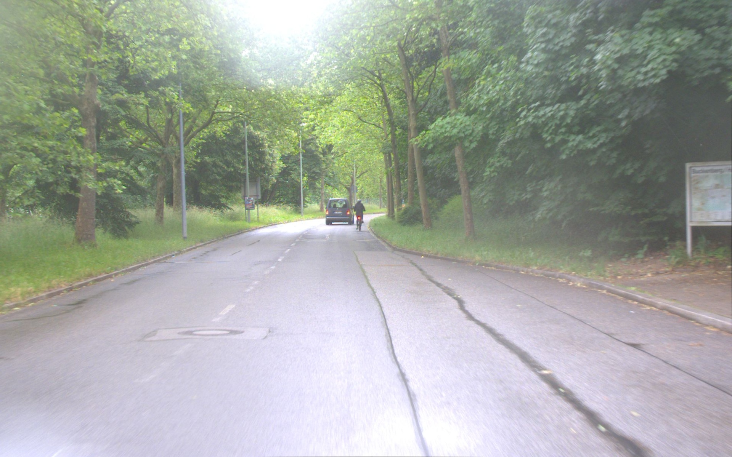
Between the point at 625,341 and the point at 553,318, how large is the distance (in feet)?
10.2

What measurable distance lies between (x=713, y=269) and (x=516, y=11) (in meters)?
8.65

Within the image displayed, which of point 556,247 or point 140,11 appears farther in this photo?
point 140,11

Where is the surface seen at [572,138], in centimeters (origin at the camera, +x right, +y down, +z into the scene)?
(400, -164, 2504)

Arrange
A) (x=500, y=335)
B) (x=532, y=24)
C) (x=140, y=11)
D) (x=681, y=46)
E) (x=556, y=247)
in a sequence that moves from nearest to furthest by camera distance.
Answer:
(x=500, y=335) < (x=681, y=46) < (x=532, y=24) < (x=556, y=247) < (x=140, y=11)

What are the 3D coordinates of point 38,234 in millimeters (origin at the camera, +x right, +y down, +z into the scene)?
(-8330, 264, 33496)

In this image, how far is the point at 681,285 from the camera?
21.0m

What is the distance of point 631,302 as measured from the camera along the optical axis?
62.8 feet

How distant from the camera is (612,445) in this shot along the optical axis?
847cm

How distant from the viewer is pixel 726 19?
71.3ft

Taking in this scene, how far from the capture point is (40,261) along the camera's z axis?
28265 millimetres

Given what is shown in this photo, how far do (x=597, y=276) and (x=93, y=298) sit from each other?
9.03 metres

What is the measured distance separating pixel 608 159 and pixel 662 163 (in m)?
1.02

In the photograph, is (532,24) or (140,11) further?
(140,11)

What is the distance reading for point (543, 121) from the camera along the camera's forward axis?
25.3m

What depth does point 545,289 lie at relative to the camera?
75.1ft

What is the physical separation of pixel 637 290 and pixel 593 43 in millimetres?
8438

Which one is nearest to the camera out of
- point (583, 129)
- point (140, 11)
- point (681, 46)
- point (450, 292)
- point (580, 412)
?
point (580, 412)

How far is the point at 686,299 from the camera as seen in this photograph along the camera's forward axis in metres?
18.7

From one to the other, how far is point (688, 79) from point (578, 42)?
2.95 metres

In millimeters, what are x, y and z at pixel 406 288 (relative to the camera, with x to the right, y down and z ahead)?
(784, 1173, 23720)

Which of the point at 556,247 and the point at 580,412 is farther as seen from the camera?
the point at 556,247

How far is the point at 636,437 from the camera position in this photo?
8.71m
